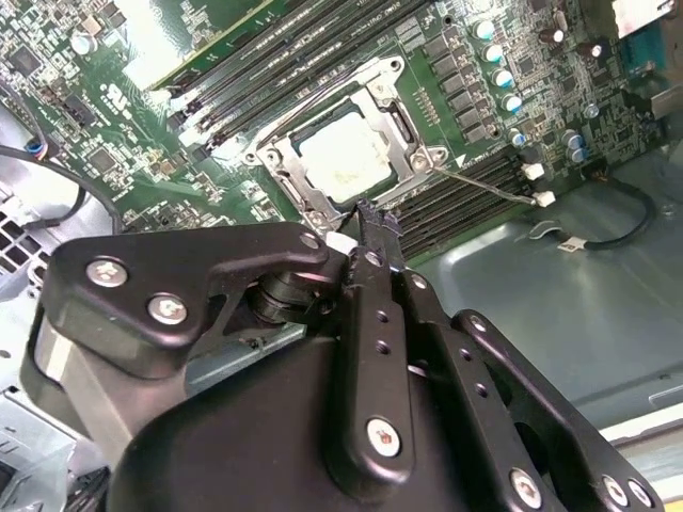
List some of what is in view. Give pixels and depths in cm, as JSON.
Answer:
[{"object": "thin lever", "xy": [491, 189], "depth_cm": 25.1}]

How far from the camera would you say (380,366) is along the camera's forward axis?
0.077 meters

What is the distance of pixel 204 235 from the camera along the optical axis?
3.64 inches

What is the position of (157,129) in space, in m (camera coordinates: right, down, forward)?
(-0.101, -0.069, 0.234)

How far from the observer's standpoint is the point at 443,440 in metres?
0.076

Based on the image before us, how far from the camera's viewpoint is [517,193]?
0.831ft

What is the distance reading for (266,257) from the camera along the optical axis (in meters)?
0.098

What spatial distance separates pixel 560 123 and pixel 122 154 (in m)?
0.248

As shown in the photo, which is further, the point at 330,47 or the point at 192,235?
the point at 330,47

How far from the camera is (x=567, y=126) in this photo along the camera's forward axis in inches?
9.25

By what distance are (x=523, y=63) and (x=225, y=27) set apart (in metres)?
0.152

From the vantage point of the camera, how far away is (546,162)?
0.246 metres

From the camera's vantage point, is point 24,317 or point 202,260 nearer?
point 202,260

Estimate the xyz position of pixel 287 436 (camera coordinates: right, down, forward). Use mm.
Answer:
(-8, 27, 63)

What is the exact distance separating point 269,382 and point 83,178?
0.229m

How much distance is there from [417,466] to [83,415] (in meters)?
0.055

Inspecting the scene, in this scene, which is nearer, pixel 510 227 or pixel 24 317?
pixel 24 317

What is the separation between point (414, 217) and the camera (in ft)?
0.862
